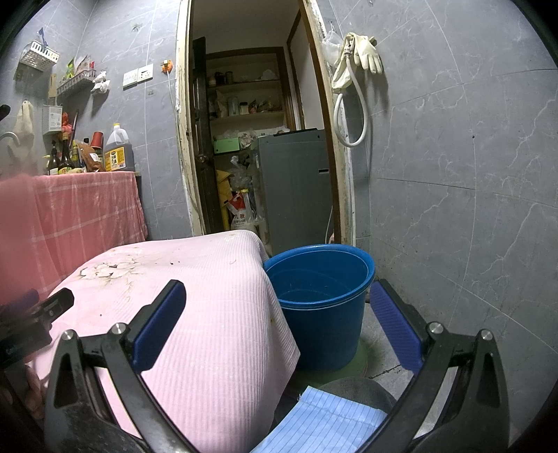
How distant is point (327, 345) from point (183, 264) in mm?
327

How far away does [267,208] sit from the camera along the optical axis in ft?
4.280

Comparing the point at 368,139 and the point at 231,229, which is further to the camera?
the point at 231,229

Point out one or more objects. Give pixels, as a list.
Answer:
- blue bucket (319,296)

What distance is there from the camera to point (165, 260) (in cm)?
37.7

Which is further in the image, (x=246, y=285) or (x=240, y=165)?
(x=240, y=165)

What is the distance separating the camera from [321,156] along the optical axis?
1309mm

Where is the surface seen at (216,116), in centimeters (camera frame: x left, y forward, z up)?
(59.6, 194.9, 107.6)

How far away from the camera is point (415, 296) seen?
0.685 metres

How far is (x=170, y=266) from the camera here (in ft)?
1.112

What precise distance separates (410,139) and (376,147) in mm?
224

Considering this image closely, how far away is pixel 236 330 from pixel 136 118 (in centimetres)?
100.6

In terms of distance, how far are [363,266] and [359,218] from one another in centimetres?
59.8

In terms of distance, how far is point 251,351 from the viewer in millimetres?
193

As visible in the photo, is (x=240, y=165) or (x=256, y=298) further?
(x=240, y=165)

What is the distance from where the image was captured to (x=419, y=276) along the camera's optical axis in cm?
66.0

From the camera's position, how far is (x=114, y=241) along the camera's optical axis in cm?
56.9

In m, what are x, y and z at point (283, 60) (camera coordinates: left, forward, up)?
(-0.090, 1.824, 1.733)
